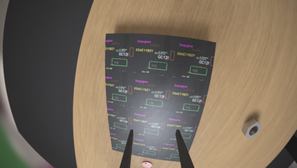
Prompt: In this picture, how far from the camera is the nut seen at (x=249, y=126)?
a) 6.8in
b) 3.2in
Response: a) 6.8in

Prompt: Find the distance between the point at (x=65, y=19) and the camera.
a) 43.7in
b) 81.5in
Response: a) 43.7in

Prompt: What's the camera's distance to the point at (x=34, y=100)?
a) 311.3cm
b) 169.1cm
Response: b) 169.1cm

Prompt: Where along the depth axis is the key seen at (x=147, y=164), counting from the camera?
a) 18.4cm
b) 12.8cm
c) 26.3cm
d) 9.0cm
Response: c) 26.3cm

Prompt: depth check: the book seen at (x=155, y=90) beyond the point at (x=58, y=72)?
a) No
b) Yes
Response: a) No

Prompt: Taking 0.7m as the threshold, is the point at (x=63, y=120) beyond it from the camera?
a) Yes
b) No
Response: a) Yes

